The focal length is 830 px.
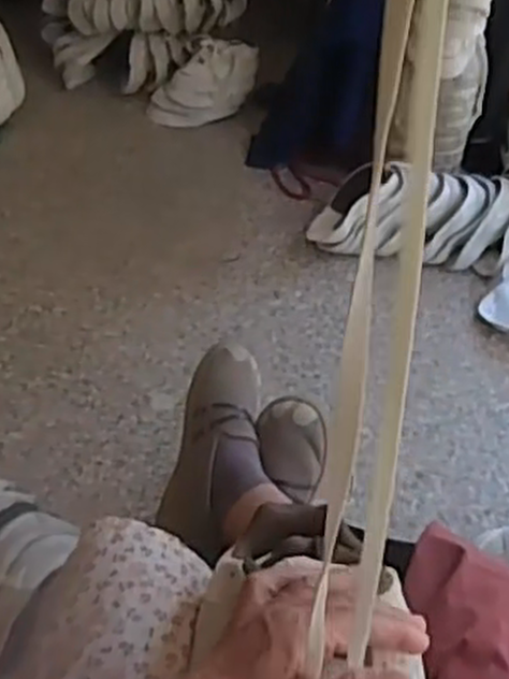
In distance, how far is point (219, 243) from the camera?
147.3 centimetres

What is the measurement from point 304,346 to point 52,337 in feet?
1.26

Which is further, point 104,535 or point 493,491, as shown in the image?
point 493,491

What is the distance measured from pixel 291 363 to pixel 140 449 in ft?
0.88

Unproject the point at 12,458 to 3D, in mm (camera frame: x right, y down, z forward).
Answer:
(-312, 147, 1111)

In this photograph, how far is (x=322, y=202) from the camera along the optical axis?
5.150 feet

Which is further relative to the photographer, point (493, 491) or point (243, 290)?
point (243, 290)

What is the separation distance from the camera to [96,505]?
1.07 metres

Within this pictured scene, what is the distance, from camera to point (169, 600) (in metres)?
0.55

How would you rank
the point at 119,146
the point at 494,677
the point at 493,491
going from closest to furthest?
the point at 494,677
the point at 493,491
the point at 119,146

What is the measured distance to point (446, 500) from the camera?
1.13m

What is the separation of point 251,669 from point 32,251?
3.577 feet

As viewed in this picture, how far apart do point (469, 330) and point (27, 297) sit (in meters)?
0.71

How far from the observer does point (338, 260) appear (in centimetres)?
145.1

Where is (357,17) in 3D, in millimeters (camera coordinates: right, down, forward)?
(190, -591, 1457)

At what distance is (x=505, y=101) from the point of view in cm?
169.9

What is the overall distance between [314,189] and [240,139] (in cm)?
23.6

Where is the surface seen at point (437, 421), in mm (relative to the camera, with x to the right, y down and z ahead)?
(261, 111, 1223)

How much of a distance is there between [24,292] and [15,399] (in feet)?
0.73

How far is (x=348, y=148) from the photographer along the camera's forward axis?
1.53 m

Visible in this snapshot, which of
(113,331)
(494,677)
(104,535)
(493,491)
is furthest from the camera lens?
(113,331)

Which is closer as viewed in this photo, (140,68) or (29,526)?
(29,526)

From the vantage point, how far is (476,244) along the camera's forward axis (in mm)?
1456
